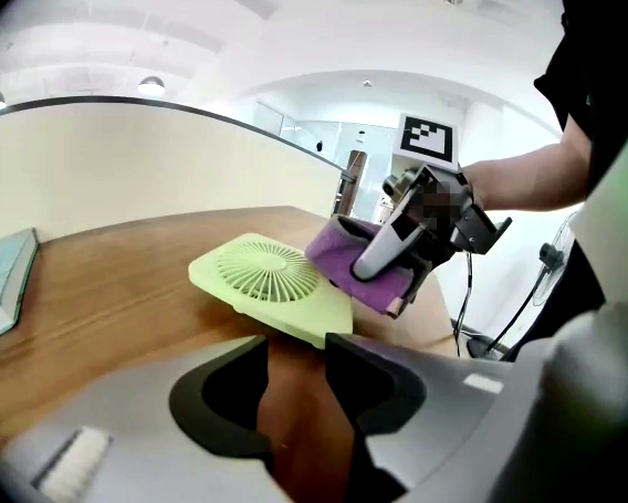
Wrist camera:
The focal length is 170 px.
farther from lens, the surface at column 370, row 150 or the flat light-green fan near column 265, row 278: the surface at column 370, row 150
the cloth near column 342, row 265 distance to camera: 17cm
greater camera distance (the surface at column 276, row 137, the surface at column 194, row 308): the surface at column 276, row 137
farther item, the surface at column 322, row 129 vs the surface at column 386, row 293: the surface at column 322, row 129
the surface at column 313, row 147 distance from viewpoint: 376cm
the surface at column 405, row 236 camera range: 14cm
